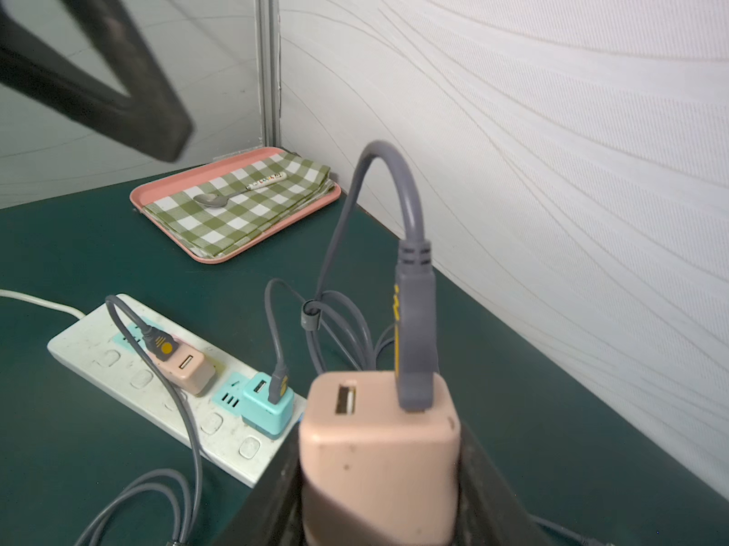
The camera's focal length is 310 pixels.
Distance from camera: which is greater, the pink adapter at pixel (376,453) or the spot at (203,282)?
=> spot at (203,282)
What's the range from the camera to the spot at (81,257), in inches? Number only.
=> 16.9
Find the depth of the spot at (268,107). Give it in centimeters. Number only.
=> 70.2
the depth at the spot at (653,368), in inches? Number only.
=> 15.5
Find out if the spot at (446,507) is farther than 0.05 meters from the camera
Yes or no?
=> Yes.
